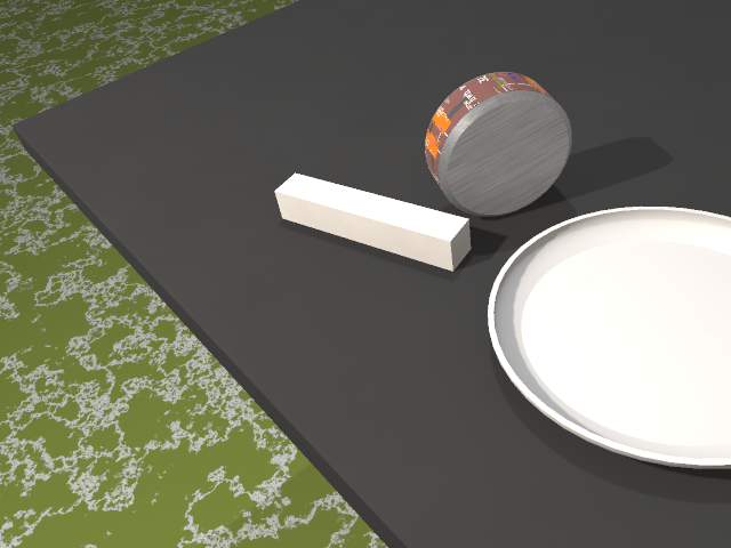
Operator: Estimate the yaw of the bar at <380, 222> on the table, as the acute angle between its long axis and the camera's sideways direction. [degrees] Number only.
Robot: 34
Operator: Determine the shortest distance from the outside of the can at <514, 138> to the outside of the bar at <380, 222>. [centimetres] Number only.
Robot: 1.1
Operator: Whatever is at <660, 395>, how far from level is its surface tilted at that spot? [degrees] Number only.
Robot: 0
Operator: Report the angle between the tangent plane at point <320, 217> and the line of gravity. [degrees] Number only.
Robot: 0
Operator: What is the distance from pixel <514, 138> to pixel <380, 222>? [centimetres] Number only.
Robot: 9.2
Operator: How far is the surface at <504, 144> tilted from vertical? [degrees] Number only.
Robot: 0
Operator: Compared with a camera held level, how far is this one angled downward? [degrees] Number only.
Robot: 41
